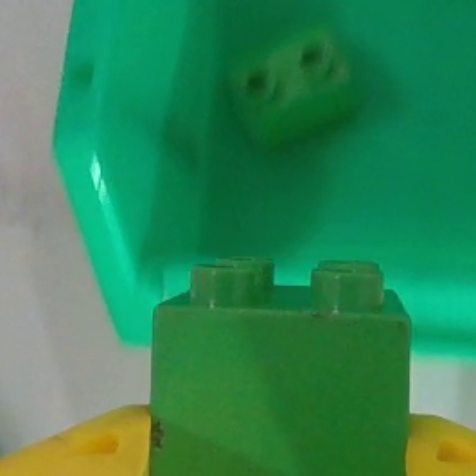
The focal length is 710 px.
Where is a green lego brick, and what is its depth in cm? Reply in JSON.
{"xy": [277, 437], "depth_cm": 8.1}
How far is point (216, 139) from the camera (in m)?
0.22
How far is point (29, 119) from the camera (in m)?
0.24
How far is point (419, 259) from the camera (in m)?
0.20
